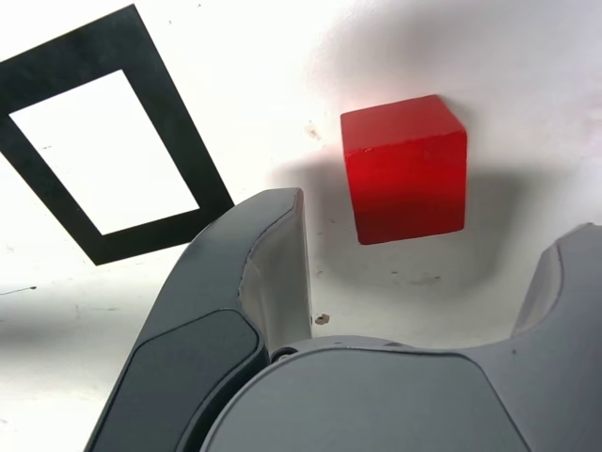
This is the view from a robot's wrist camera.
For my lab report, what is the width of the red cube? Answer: 3.9 cm
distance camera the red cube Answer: 12.3 cm
